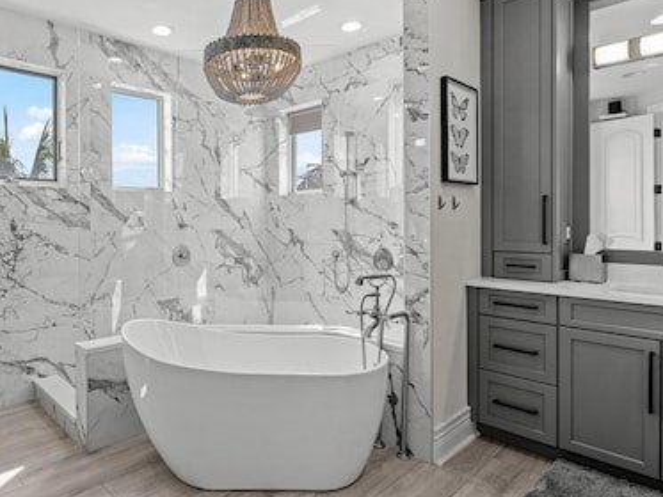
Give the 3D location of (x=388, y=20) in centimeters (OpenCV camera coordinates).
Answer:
(39, -168, 372)

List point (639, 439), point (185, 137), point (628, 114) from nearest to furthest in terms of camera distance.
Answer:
point (639, 439) < point (628, 114) < point (185, 137)

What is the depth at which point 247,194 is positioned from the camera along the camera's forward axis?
4673 mm

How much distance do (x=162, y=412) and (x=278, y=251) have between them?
2611 millimetres

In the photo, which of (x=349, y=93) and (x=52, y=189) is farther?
(x=349, y=93)

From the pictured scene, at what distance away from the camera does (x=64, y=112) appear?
3321 millimetres

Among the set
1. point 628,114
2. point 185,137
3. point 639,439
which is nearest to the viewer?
point 639,439

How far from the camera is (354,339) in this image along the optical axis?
2.98m

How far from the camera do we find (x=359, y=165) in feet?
13.9

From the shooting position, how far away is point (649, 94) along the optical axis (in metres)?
3.15

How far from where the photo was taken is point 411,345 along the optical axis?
2.85 m

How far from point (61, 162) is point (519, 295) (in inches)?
122

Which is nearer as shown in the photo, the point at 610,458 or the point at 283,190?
the point at 610,458

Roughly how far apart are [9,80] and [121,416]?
241 centimetres

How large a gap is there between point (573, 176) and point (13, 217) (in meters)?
3.56

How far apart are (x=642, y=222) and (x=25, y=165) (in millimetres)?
3875

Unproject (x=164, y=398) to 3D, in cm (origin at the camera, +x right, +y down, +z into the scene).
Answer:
(-80, 71, 229)

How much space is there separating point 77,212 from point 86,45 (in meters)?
1.26

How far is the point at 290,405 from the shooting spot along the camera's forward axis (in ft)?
7.42

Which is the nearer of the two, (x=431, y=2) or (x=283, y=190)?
(x=431, y=2)

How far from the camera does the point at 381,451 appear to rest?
2.85 metres

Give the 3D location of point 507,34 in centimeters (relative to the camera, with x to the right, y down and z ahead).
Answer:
(100, -127, 314)

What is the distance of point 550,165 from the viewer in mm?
3054
